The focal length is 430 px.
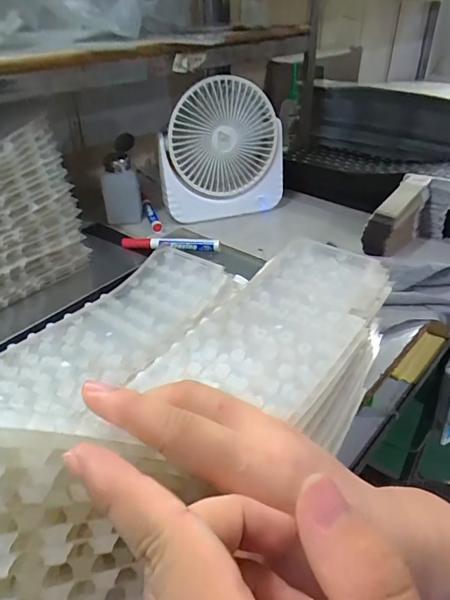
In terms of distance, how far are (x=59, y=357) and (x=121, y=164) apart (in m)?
0.397

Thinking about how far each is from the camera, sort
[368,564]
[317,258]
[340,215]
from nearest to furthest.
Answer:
[368,564]
[317,258]
[340,215]

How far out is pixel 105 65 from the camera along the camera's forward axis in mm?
491

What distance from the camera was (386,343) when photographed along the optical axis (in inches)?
17.53

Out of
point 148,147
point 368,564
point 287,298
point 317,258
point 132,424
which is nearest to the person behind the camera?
point 368,564

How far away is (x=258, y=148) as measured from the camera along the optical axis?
0.668 m

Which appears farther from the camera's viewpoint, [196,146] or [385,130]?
[385,130]

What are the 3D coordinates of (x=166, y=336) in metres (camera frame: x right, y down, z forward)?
(-0.052, 0.033, 0.381)

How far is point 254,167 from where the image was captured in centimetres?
67.4

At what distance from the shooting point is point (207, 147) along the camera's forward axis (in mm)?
653

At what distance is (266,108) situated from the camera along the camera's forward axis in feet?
2.132

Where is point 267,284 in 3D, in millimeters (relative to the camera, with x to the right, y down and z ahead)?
(41, -15, 409)

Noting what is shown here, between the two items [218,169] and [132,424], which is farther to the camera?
[218,169]

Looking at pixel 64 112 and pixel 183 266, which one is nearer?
pixel 183 266

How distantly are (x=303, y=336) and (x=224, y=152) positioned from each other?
409 millimetres

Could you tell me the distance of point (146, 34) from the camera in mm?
628

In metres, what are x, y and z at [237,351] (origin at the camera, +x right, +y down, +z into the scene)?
(0.010, 0.040, 0.332)

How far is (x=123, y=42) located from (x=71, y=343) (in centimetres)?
40.3

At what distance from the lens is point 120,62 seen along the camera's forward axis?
502 millimetres

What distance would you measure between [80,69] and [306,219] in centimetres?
40.7

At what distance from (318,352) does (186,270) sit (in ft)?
0.586

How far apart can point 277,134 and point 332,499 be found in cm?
61.6

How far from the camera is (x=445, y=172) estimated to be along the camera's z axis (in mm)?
621
